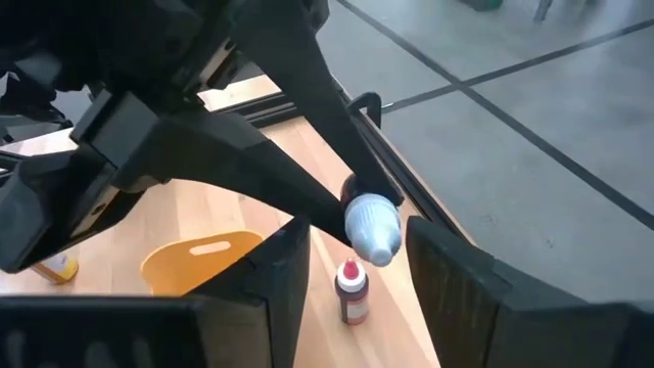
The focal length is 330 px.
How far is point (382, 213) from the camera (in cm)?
10.7
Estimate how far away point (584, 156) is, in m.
1.635
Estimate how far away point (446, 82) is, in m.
2.237
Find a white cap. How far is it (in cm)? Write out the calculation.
Position in the image: (372, 230)
Opposite edges: (344, 230), (401, 230)
Size in pixels = 401 - 344 = 57 px
Real size ~ 1.8 cm
Distance from the camera = focal length * real size / size in pixels = 330 * 1.8 / 57 = 10.4 cm
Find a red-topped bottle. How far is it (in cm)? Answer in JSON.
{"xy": [351, 291], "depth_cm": 32.3}
